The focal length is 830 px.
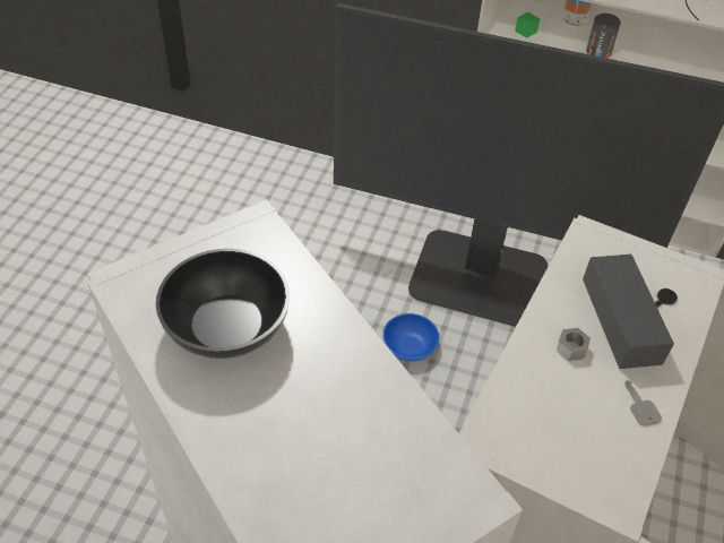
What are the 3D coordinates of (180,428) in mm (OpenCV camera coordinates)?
(-134, 116, 611)

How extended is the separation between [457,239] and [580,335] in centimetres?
57.2

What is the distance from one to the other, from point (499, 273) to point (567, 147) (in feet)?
1.04

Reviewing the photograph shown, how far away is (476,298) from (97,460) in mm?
650

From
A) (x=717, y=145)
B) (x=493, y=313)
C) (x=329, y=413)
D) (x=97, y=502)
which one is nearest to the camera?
(x=329, y=413)

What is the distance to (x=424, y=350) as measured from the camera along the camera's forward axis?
1.33 meters

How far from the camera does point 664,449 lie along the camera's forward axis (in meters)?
0.86

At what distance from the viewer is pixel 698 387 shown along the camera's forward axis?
1.16 m

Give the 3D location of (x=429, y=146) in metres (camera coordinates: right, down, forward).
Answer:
(0.102, -0.190, 1.256)

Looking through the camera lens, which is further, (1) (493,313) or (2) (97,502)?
(1) (493,313)

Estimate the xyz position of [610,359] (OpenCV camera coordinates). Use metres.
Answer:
(0.280, 0.099, 0.935)

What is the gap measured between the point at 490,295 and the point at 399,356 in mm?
215

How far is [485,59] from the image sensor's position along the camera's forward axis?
1117 millimetres

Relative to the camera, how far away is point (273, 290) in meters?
0.68

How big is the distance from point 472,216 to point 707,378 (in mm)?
427

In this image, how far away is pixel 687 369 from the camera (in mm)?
929

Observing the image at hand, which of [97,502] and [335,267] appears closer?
[97,502]

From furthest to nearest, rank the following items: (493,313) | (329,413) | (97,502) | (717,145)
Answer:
(717,145) → (493,313) → (97,502) → (329,413)

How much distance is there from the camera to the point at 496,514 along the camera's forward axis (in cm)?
57.4

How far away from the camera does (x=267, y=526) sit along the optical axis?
0.56m

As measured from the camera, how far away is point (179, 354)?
2.145 feet

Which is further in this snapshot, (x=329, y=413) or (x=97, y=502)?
(x=97, y=502)

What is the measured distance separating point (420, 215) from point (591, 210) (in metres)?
0.37
